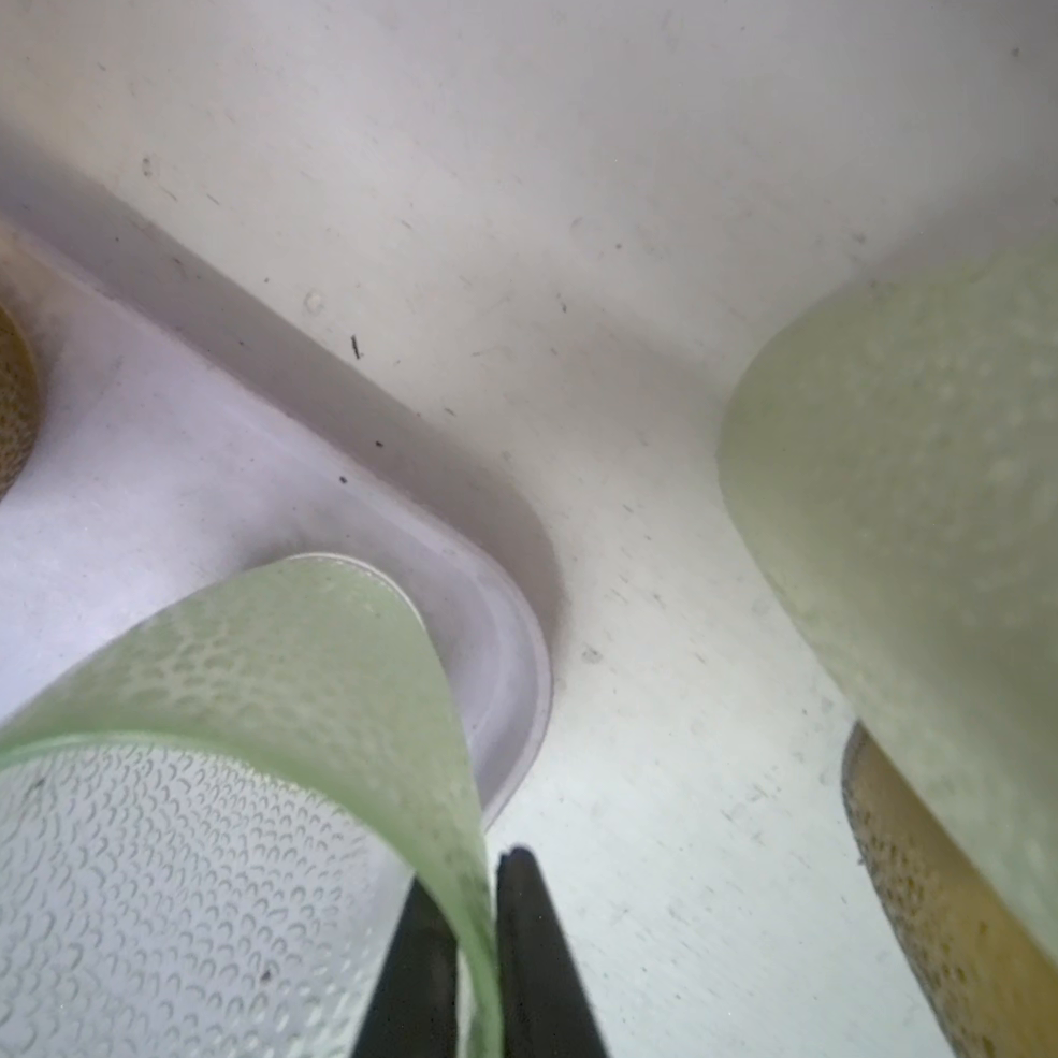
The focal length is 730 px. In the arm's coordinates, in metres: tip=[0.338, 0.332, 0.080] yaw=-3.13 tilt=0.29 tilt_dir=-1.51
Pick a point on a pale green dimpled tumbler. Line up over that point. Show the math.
Pale green dimpled tumbler: at (12, 953)
Spot straight below the gripper: (475, 671)
Error right in the image ≈ -0.061 m
Error up in the image ≈ -0.009 m
Image right, in the arm's axes = (cos(yaw), sin(yaw)) = (cos(-3.13), sin(-3.13)) = (-1.000, -0.012)
Image up, in the arm's axes = (-sin(yaw), cos(yaw)) = (0.012, -1.000)
Move = error right × image right + error up × image up = -0.061 × (-1.000, -0.012) + (-0.009) × (0.012, -1.000) = (0.061, 0.010) m
Target = tip + move = (0.338, 0.332) + (0.061, 0.010) = (0.399, 0.342) m
Distance to move = √(0.061² + 0.010²) = 0.062 m
Lined up before the move (within 0.02 m)? 0.062 ≥ 0.02, so no
